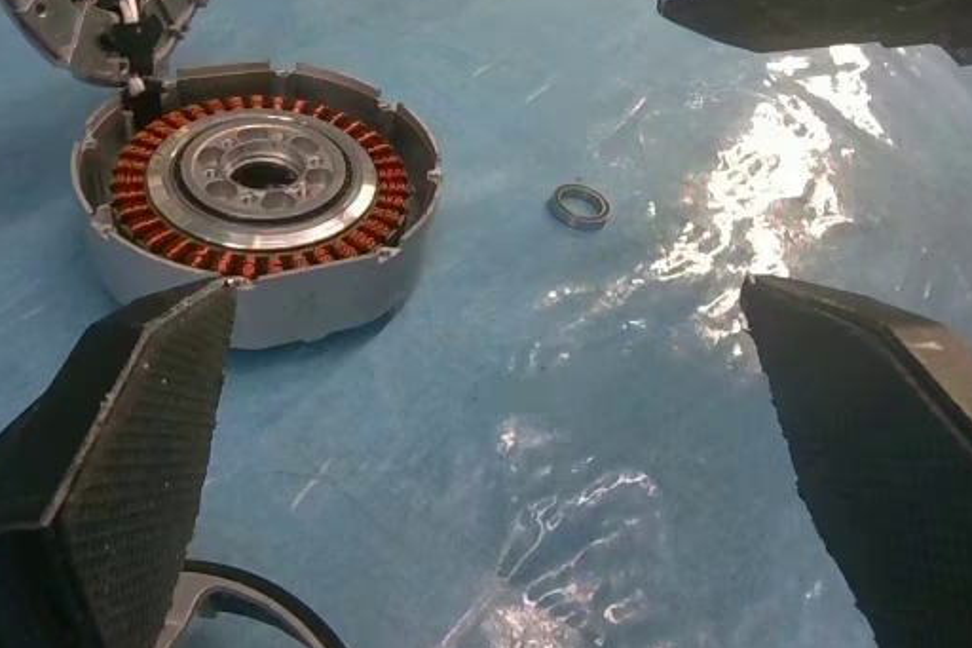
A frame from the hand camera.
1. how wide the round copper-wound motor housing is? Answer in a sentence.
Measured across, the round copper-wound motor housing comes to 3.4 inches.
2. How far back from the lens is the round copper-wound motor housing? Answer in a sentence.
The estimated depth of the round copper-wound motor housing from the camera is 8.0 inches.
